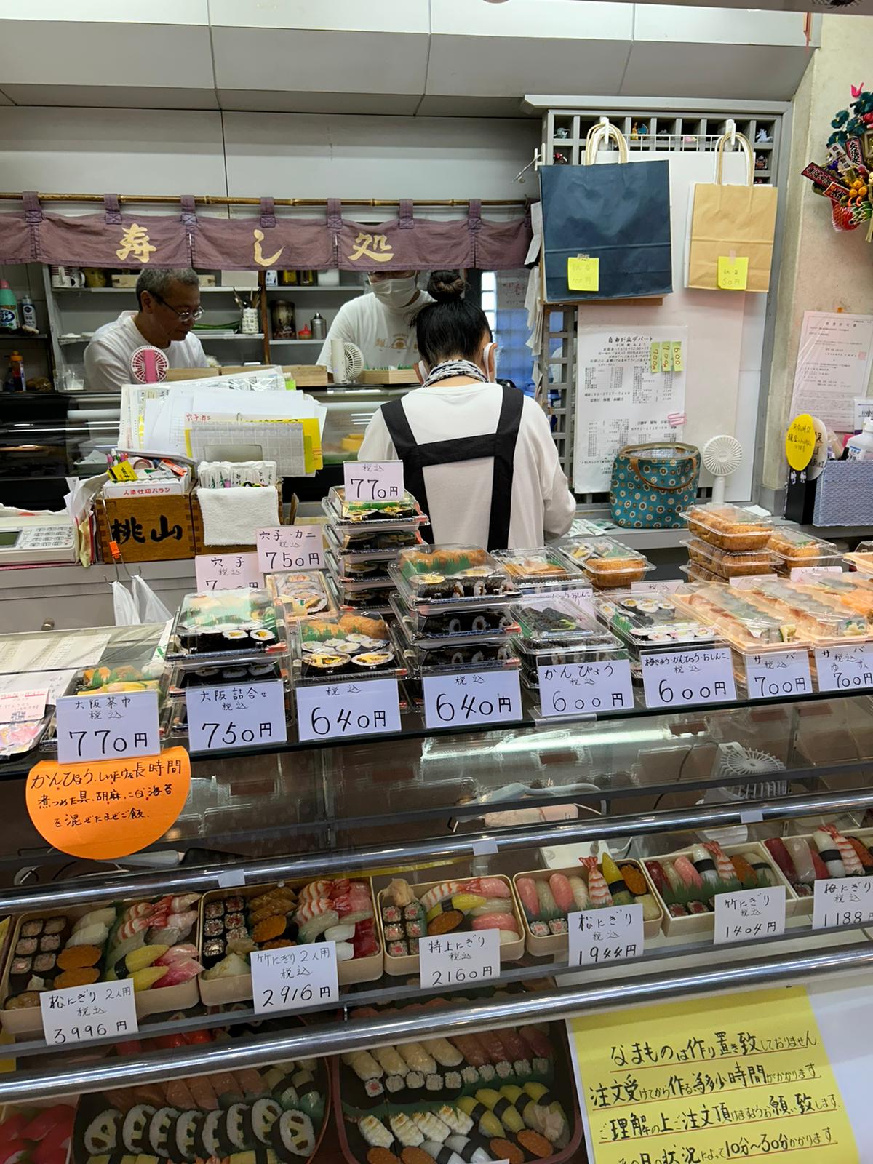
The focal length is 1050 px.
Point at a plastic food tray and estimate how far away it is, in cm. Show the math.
Pixel: (244, 983)
Endpoints: (199, 948), (381, 941)
Size in the image = √((381 - 199)² + (948 - 941)²) = 182 px
True size ≈ 21.5 cm
Distance from the camera = focal length × true size / size in the image = 1050 × 21.5 / 182 = 124.0 cm
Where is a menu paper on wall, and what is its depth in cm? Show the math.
Pixel: (622, 396)
Endpoints: (587, 492), (647, 329)
Size in the image = √((647 - 587)² + (492 - 329)²) = 174 px
True size ≈ 49.5 cm
Distance from the camera = focal length × true size / size in the image = 1050 × 49.5 / 174 = 298.7 cm
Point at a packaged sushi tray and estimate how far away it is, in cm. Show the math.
Pixel: (286, 929)
Endpoints: (203, 946), (372, 915)
Size in the image = √((372 - 203)² + (946 - 915)²) = 172 px
True size ≈ 21.6 cm
Distance from the camera = focal length × true size / size in the image = 1050 × 21.6 / 172 = 131.9 cm
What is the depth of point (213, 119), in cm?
310.9
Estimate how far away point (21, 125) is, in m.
3.016
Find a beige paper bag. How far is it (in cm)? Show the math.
Pixel: (731, 226)
Endpoints: (716, 290), (742, 134)
Size in the image = √((742 - 716)² + (290 - 134)²) = 158 px
True size ≈ 42.9 cm
Distance from the camera = focal length × true size / size in the image = 1050 × 42.9 / 158 = 285.1 cm
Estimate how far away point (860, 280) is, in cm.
288.7
